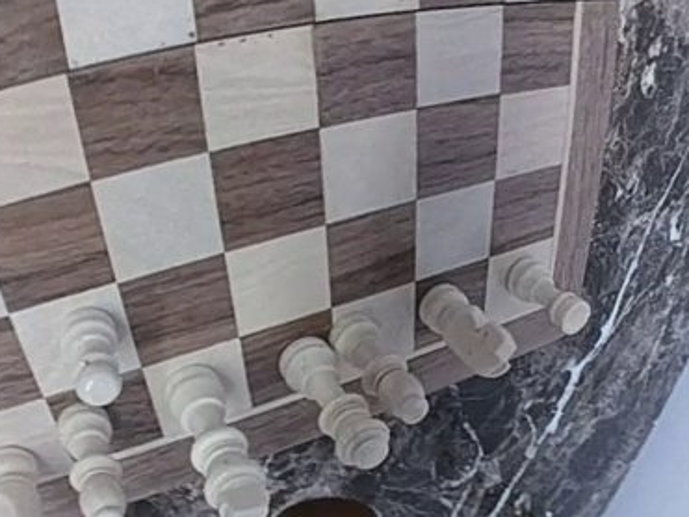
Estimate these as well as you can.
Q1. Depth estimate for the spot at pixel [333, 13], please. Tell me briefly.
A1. The depth is 15 centimeters.

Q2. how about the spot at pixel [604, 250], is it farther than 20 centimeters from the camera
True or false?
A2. true

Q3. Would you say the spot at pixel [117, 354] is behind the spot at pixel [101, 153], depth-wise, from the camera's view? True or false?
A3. true

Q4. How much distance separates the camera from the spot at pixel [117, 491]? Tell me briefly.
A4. 15 centimeters from the camera.

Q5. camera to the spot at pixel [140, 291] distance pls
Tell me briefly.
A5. That's 17 centimeters.

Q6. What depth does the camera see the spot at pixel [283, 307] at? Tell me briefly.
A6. 19 centimeters or so.

